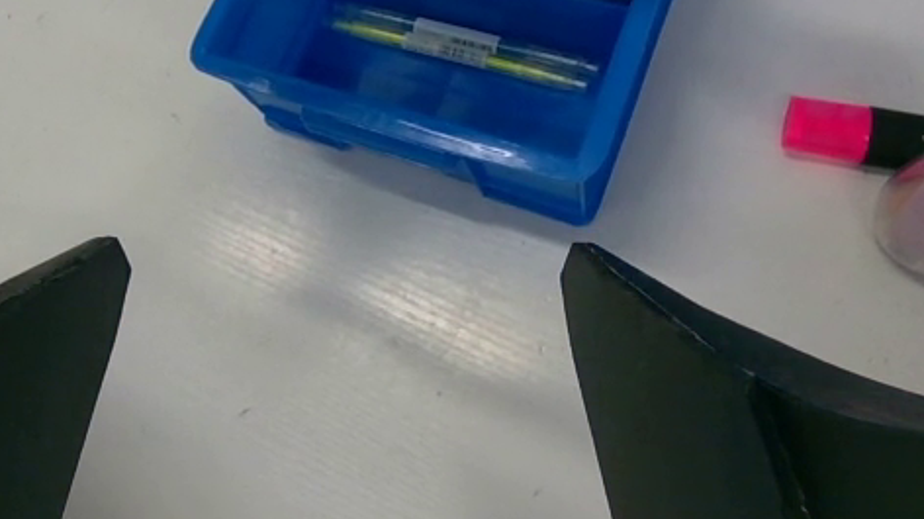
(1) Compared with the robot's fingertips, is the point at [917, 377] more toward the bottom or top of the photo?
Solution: bottom
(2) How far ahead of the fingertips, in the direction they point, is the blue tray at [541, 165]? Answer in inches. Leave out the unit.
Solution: 4.3
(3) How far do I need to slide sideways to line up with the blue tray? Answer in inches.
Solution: 2.8 right
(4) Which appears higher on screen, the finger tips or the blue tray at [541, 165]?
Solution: the blue tray at [541, 165]
